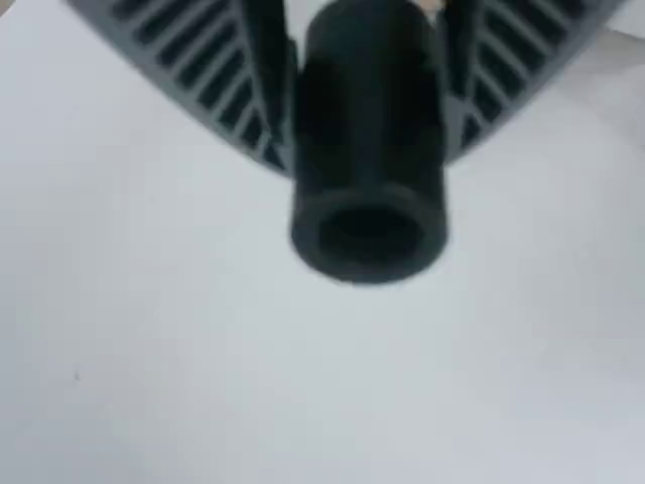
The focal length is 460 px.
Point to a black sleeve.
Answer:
[370,193]

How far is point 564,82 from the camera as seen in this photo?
0.758 feet

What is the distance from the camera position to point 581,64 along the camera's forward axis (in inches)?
9.03
